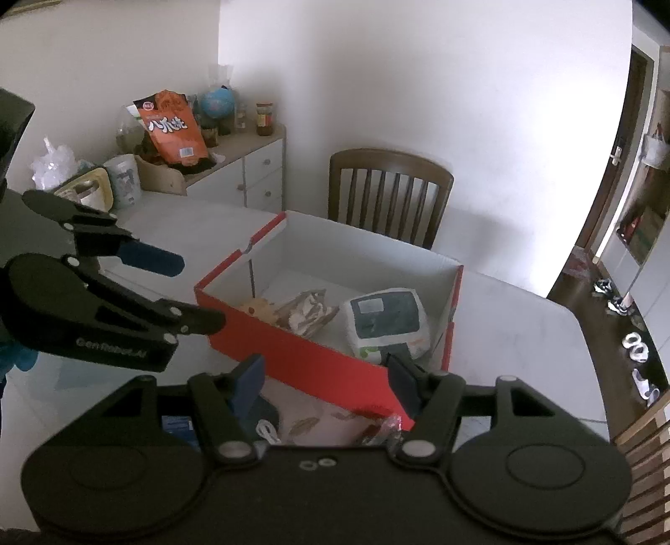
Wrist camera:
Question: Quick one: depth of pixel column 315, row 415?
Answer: Approx. 33.5 cm

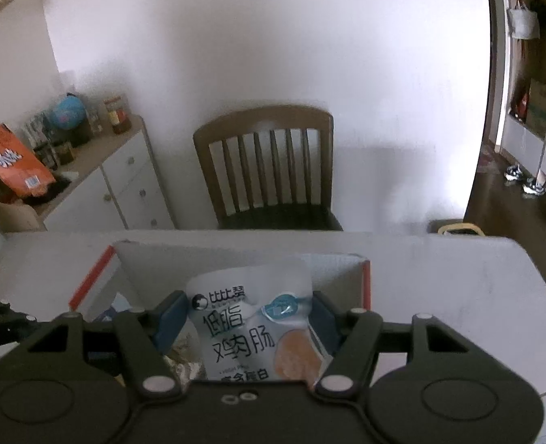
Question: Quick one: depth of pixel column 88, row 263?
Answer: Approx. 44.7 cm

